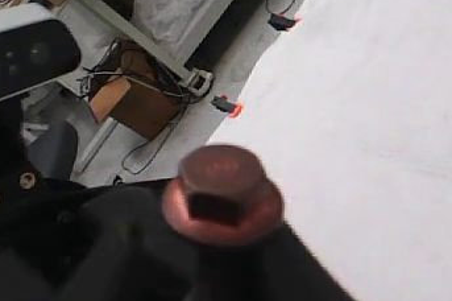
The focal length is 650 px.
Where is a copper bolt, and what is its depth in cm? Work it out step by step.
Pixel: (223, 202)
Edges: (223, 145), (223, 246)
Size in pixels = 246 - 145 = 101 px
Physical size ≈ 1.7 cm
Depth = focal length * physical size / size in pixels = 650 * 1.7 / 101 = 10.9 cm
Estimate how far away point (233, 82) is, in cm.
253.2
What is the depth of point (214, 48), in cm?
287.3
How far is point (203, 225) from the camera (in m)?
0.10
